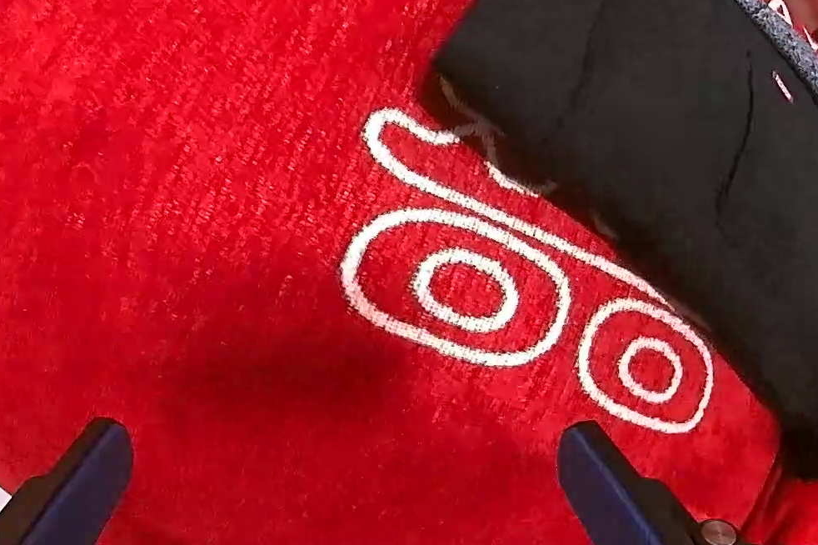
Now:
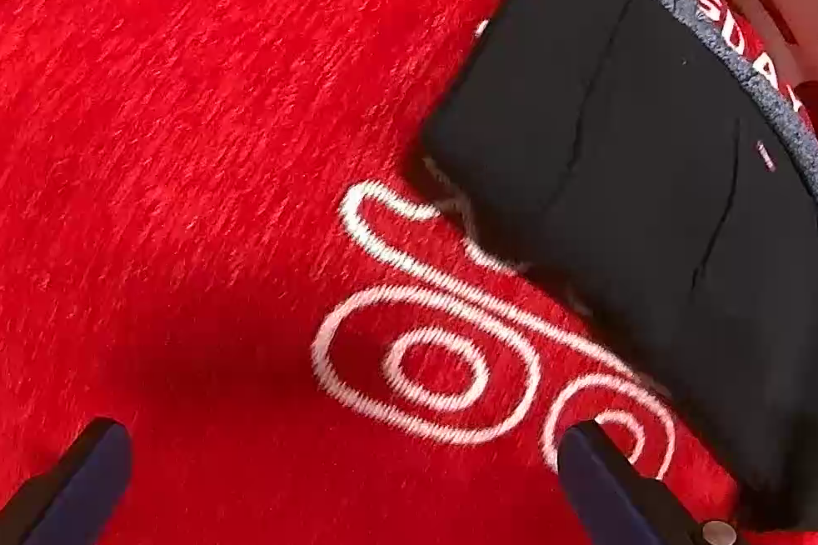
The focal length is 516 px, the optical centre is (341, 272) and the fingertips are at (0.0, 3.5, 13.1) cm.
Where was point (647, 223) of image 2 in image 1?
[665, 146]
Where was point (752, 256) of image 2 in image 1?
[776, 186]
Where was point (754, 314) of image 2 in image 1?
[784, 248]
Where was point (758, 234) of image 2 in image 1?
[780, 165]
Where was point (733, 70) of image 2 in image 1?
[741, 2]
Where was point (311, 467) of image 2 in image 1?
[343, 395]
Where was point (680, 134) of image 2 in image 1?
[692, 62]
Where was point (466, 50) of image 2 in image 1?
out of view
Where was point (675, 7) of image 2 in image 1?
out of view
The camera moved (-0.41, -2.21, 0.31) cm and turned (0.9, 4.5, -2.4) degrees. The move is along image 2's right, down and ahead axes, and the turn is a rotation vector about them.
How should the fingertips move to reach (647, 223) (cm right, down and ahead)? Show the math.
Same point in image 1: (665, 146)
Lens distortion: too large to triangulate
Estimated depth ≈ 17.1 cm
Right of the camera ≈ 11.6 cm
Down from the camera ≈ -1.9 cm
From the fingertips = (right, down, depth) - fingertips = (11.6, -1.9, 17.1) - (0.0, 3.5, 13.1) = (11.6, -5.4, 4.0) cm
Is that point where the fingertips would close? no
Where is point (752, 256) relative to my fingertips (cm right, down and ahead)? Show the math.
Same point in image 1: (776, 186)
Lens distortion: too large to triangulate
Estimated depth ≈ 18.6 cm
Right of the camera ≈ 19.4 cm
Down from the camera ≈ -0.8 cm
From the fingertips = (right, down, depth) - fingertips = (19.4, -0.8, 18.6) - (0.0, 3.5, 13.1) = (19.4, -4.3, 5.5) cm
Is that point where the fingertips would close? no
